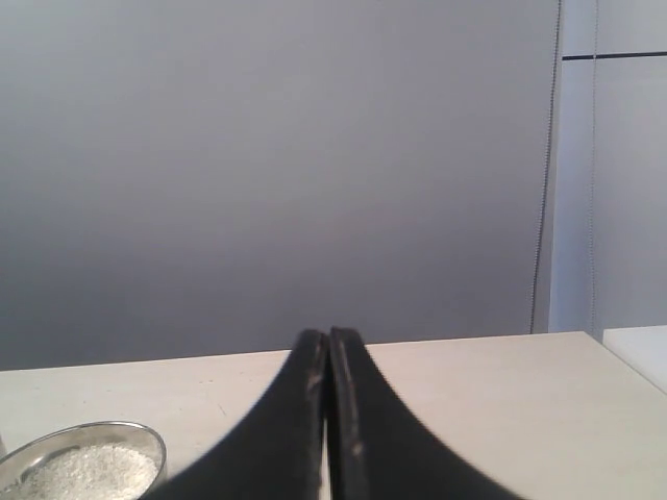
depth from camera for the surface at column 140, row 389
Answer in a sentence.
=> From where the picture was taken, the surface at column 140, row 389 is about 64 cm away.
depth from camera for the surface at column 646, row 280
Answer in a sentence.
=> From where the picture was taken, the surface at column 646, row 280 is about 92 cm away.
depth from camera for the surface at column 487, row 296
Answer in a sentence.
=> From where the picture was taken, the surface at column 487, row 296 is about 100 cm away.
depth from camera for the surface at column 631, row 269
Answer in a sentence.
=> From where the picture was taken, the surface at column 631, row 269 is about 92 cm away.
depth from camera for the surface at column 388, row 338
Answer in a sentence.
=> From where the picture was taken, the surface at column 388, row 338 is about 100 cm away.
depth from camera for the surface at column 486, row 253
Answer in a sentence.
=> From where the picture was taken, the surface at column 486, row 253 is about 98 cm away.
